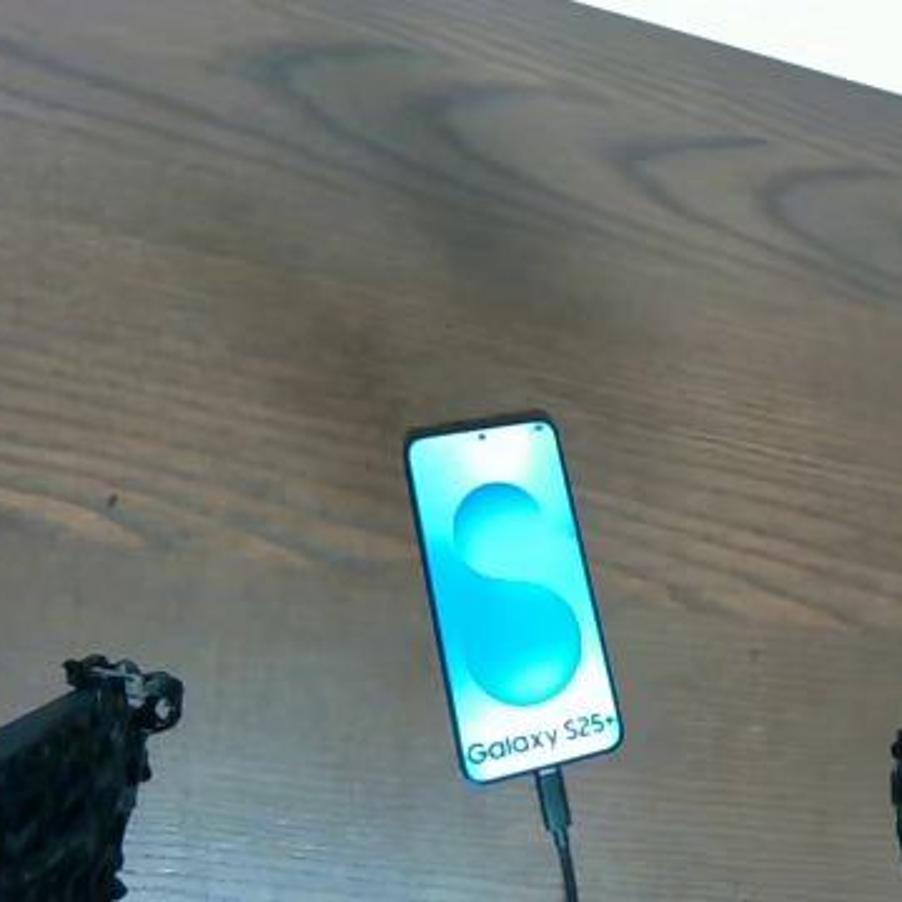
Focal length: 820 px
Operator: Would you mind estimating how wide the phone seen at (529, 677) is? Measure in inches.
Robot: 3
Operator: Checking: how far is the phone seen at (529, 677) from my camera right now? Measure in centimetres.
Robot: 37
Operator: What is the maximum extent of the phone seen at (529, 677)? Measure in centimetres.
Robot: 16
